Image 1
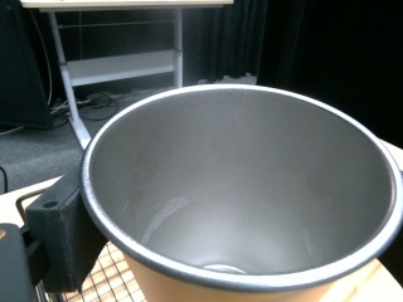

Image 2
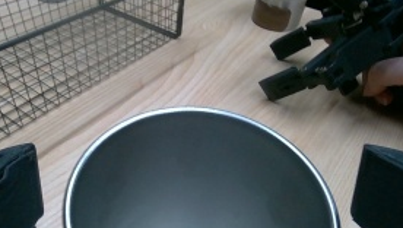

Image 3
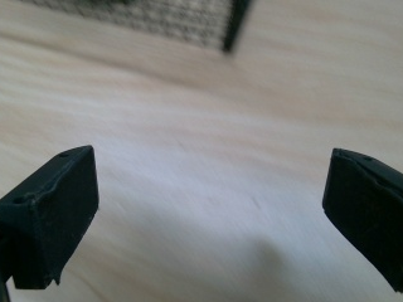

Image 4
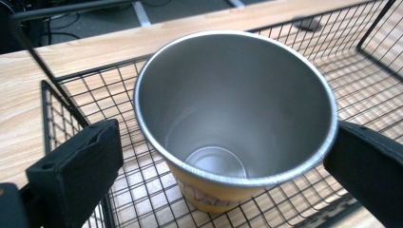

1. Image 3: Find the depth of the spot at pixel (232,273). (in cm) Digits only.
11
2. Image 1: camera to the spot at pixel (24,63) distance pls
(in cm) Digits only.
131
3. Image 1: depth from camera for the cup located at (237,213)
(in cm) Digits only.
13
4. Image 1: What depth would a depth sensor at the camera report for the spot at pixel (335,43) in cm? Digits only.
117
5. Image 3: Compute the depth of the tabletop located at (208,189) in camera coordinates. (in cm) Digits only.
13
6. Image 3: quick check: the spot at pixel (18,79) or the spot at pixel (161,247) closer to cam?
spot at pixel (161,247)
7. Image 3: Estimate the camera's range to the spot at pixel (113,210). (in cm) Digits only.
12
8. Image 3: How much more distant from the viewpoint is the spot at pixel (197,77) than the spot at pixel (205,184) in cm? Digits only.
4
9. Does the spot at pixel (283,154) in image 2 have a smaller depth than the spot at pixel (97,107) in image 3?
Yep.
